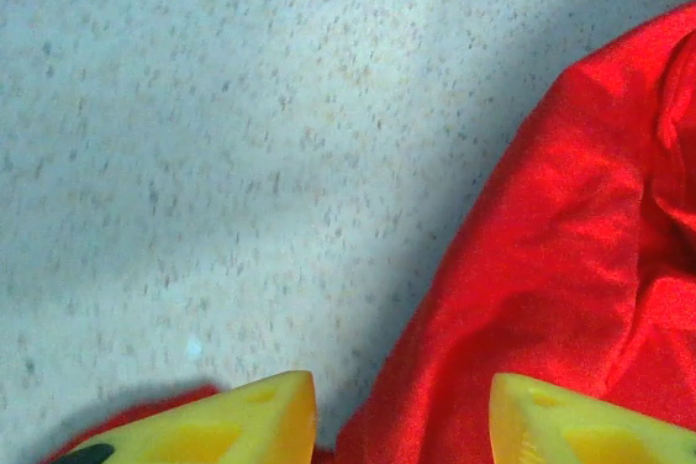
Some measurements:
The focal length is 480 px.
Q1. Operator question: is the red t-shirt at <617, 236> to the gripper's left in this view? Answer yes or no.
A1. no

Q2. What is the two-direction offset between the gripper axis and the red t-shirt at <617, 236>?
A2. 9.3 centimeters right / 2.7 centimeters down

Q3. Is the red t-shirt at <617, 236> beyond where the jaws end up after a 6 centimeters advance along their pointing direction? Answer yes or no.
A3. yes

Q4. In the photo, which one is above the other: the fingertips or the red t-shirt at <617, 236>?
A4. the red t-shirt at <617, 236>

